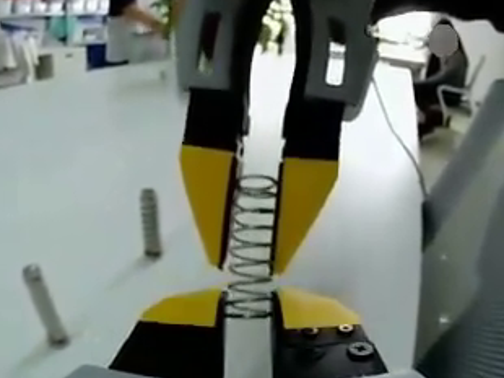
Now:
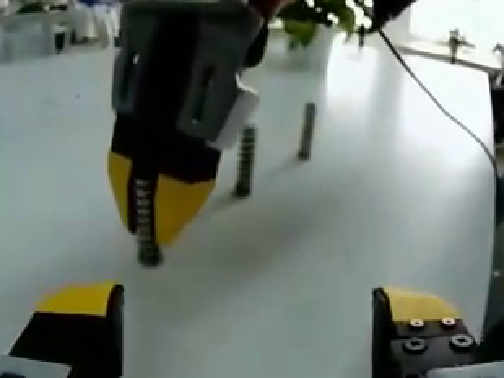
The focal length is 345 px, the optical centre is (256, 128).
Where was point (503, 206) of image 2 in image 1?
[430, 226]
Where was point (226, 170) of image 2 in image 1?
[140, 225]
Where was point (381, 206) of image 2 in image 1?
hidden
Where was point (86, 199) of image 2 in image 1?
[7, 274]
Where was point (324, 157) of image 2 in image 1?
hidden
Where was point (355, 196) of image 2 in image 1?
hidden
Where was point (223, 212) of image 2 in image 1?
[138, 277]
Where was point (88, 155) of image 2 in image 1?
[5, 220]
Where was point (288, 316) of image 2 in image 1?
out of view
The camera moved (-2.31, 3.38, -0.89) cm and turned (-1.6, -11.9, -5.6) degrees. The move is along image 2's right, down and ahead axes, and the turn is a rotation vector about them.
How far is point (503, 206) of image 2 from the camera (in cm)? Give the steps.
Match in image 1: (430, 226)
Lens distortion: too large to triangulate
Depth by eye ~ 29.9 cm
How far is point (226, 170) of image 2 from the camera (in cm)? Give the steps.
Match in image 1: (140, 225)
Lens distortion: too large to triangulate
Depth by eye ~ 32.5 cm
